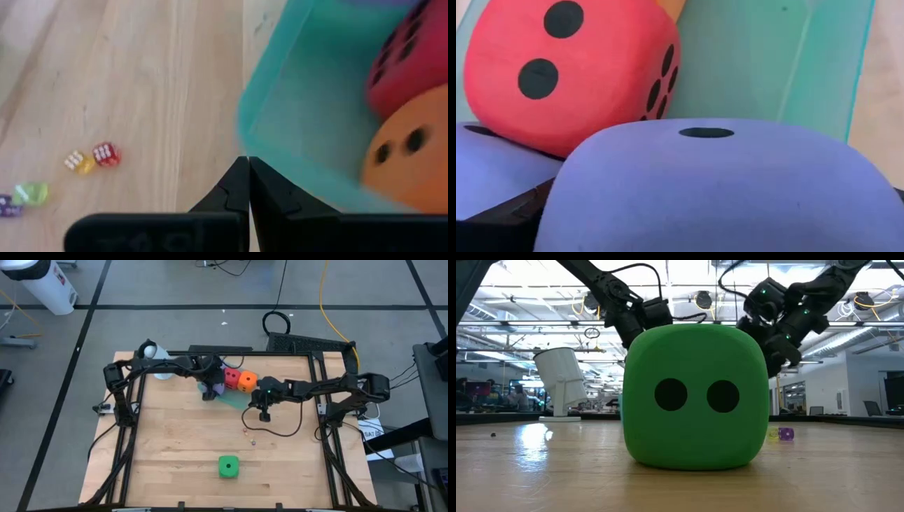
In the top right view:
How far does the camera sit from the purple die at 721,186? Reply in plain English. -> 5.7 cm or so.
